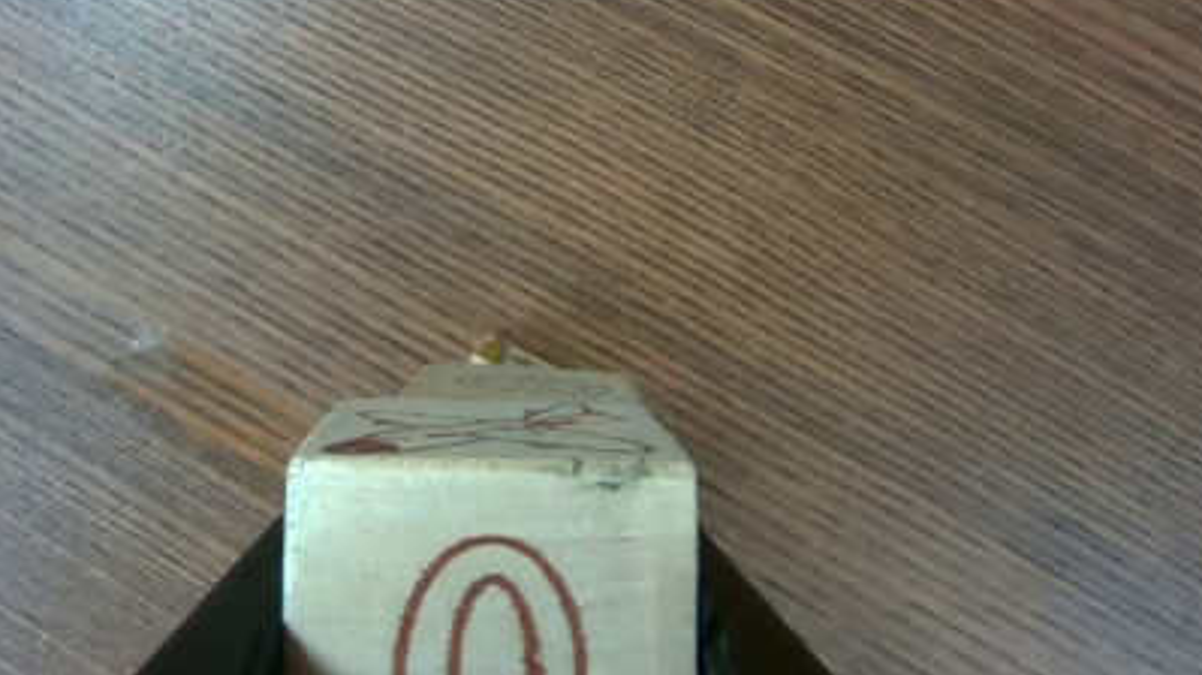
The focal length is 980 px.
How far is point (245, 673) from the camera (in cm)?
6.6
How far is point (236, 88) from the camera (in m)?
0.174
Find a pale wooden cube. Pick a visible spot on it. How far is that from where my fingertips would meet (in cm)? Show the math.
Where the fingertips would meet: pixel (489, 563), depth ≈ 9.5 cm
Pale wooden cube: pixel (489, 513), depth ≈ 7.4 cm
Ahead = object depth - fingertip depth = 7.4 - 9.5 = -2.1 cm
Right of the fingertips ≈ 0.0 cm
Down from the fingertips ≈ -1.1 cm
Total distance = √(ahead² + right² + down²) = √((-2.1)² + 0.0² + (-1.1)²) = 2.4 cm
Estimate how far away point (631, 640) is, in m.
0.075
